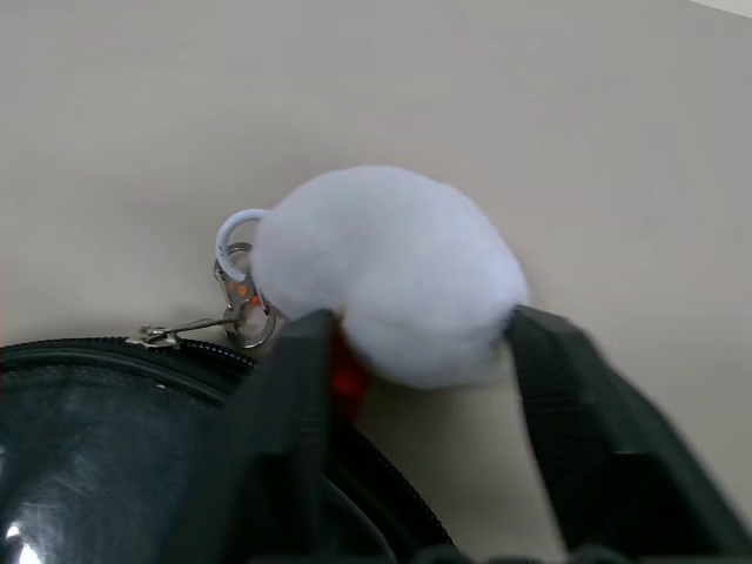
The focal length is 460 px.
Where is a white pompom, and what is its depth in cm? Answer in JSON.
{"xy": [395, 270], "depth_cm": 9.5}
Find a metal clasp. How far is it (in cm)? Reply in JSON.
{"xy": [240, 300], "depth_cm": 12.5}
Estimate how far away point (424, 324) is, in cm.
9.0
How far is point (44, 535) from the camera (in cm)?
10.5
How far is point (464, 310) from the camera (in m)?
0.091
